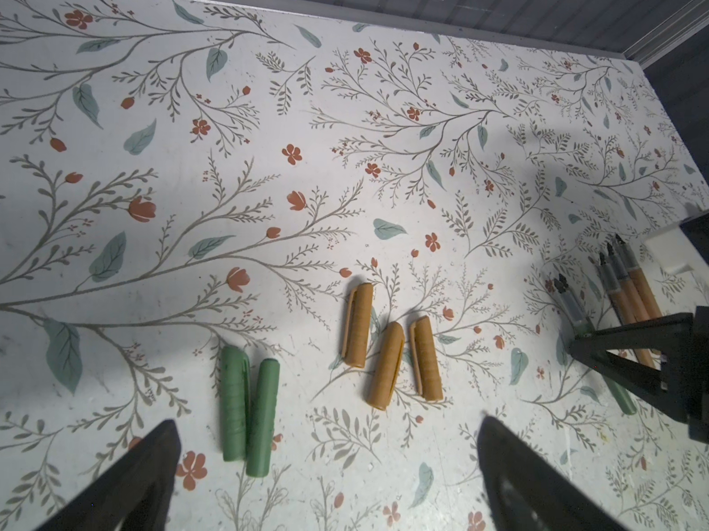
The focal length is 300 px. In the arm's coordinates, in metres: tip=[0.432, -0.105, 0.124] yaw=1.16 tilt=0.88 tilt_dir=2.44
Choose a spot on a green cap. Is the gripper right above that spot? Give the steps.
Green cap: pixel (259, 451)
Spot straight below the gripper: (275, 411)
Offset right in the image ≈ -0.008 m
Offset up in the image ≈ -0.020 m
Image right, in the arm's axes = (cos(yaw), sin(yaw)) = (cos(1.16), sin(1.16)) = (0.399, 0.917)
Image up, in the arm's axes = (-sin(yaw), cos(yaw)) = (-0.917, 0.399)
Move = offset right × image right + offset up × image up = -0.008 × (0.399, 0.917) + (-0.020) × (-0.917, 0.399) = (0.015, -0.015) m
New position = tip + move = (0.432, -0.105) + (0.015, -0.015) = (0.447, -0.120) m
Distance to move = √(0.015² + (-0.015)²) = 0.021 m
Lined up (within 0.02 m)? 0.021 ≥ 0.02, so no
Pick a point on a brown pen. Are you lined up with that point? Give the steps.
Brown pen: pixel (626, 254)
Spot straight below the gripper: (275, 411)
Offset right in the image ≈ 0.403 m
Offset up in the image ≈ 0.145 m
Image right, in the arm's axes = (cos(yaw), sin(yaw)) = (cos(1.16), sin(1.16)) = (0.399, 0.917)
Image up, in the arm's axes = (-sin(yaw), cos(yaw)) = (-0.917, 0.399)
Move = offset right × image right + offset up × image up = 0.403 × (0.399, 0.917) + 0.145 × (-0.917, 0.399) = (0.028, 0.427) m
New position = tip + move = (0.432, -0.105) + (0.028, 0.427) = (0.460, 0.322) m
Distance to move = √(0.028² + 0.427²) = 0.428 m
Lined up (within 0.02 m)? 0.428 ≥ 0.02, so no
